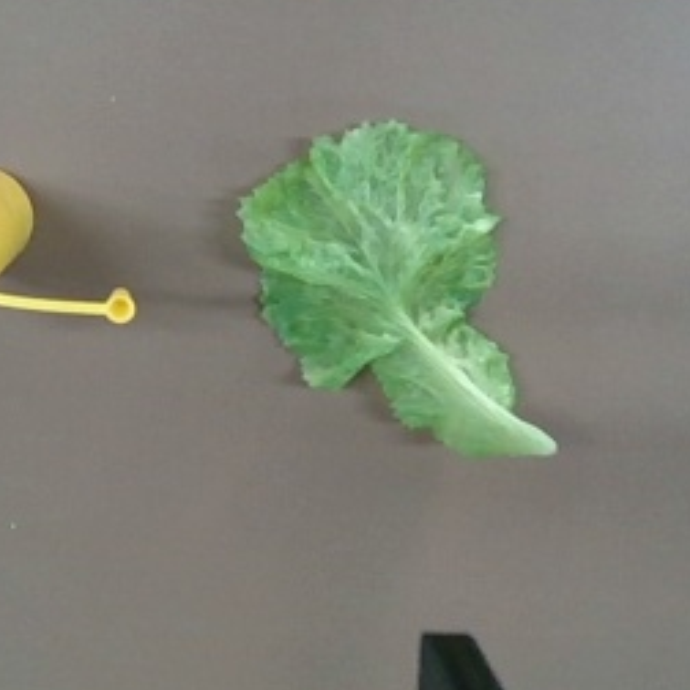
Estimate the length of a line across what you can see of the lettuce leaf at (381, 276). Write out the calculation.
True size ~ 14.2 cm
Edge pixels: (344, 131), (421, 431)
Apparent size = sqrt((421 - 344)**2 + (431 - 131)**2) = 310 px
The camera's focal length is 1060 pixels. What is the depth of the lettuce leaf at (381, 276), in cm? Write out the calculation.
Depth = focal length * true size / apparent size = 1060 * 14.2 / 310 = 48.6 cm
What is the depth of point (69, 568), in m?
0.534
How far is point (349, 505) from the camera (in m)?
0.519
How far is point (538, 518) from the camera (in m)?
0.515
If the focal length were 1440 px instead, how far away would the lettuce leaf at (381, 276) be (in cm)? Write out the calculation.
Depth = focal length * true size / apparent size = 1440 * 14.2 / 310 = 66.0 cm
